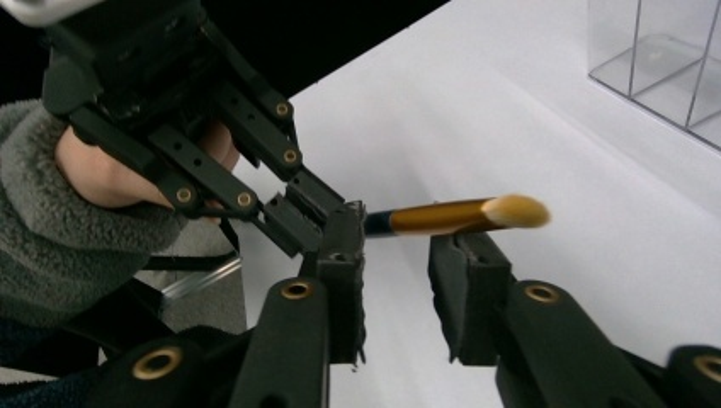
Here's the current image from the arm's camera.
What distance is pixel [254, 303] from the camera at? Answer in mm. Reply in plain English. Seen from the camera, pixel [254, 303] lies at a depth of 276 mm.
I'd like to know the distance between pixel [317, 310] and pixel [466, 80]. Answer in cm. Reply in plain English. The actual distance between pixel [317, 310] and pixel [466, 80] is close to 31.0 cm.
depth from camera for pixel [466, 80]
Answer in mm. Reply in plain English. The range from the camera to pixel [466, 80] is 328 mm.
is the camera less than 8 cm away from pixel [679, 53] no
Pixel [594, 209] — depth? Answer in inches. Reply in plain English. From the lens, pixel [594, 209] is about 8.2 in away.
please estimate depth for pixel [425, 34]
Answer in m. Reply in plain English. In this image, the depth of pixel [425, 34] is roughly 0.409 m.
